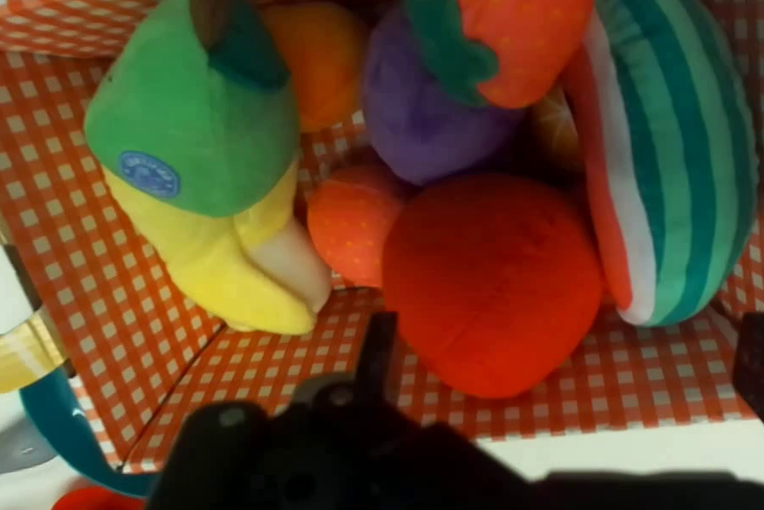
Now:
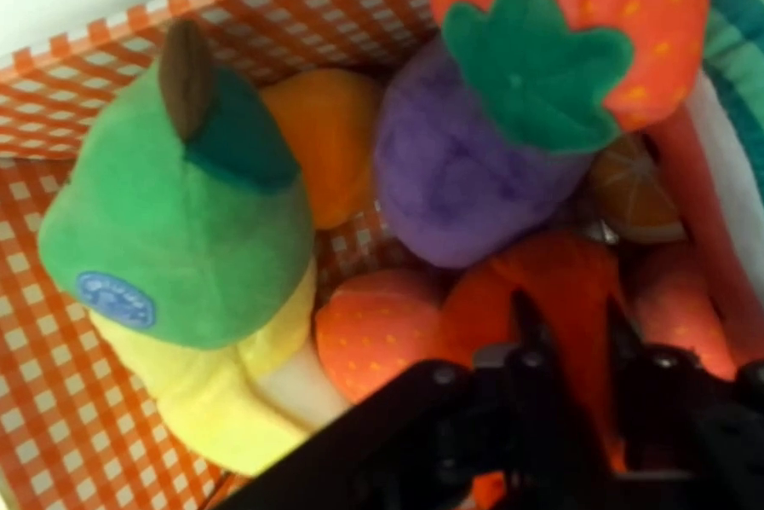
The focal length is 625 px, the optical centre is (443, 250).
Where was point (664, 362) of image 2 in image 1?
on the gripper
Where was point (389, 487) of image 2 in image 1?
on the gripper
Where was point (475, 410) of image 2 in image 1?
on the gripper
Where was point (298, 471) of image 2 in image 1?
on the gripper
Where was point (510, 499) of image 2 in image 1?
on the gripper
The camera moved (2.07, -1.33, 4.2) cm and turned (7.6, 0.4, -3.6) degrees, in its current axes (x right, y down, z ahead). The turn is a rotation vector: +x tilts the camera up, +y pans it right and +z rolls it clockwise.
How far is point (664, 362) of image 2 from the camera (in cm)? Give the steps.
Same point in image 1: it moves with the camera, so can't triangulate
Depth ≈ 12.5 cm
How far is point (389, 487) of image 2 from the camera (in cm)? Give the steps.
Same point in image 1: it moves with the camera, so can't triangulate
Depth ≈ 10.1 cm
